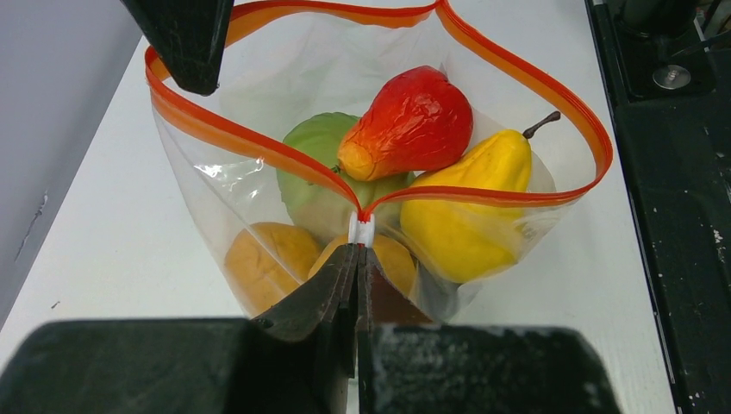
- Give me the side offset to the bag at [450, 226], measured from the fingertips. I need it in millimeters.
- Right by 47 mm.
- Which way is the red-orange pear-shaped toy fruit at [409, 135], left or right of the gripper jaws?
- Right.
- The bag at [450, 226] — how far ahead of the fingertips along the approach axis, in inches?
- 1.6 in.
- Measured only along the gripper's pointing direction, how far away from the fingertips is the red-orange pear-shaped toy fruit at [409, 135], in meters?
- 0.085 m.
